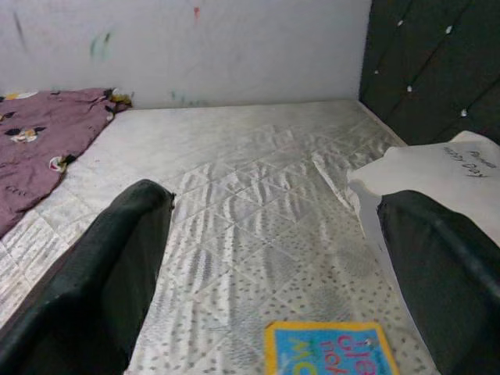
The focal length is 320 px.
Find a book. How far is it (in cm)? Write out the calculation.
Pixel: (328, 350)
Edge pixels: (265, 348), (390, 348)
Apparent size = 390 - 265 = 125 px
Actual size: about 18.8 cm
Depth = focal length * actual size / apparent size = 320 * 18.8 / 125 = 48.1 cm
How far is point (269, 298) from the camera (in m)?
0.566
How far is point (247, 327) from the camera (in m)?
0.519
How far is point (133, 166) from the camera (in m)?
1.009
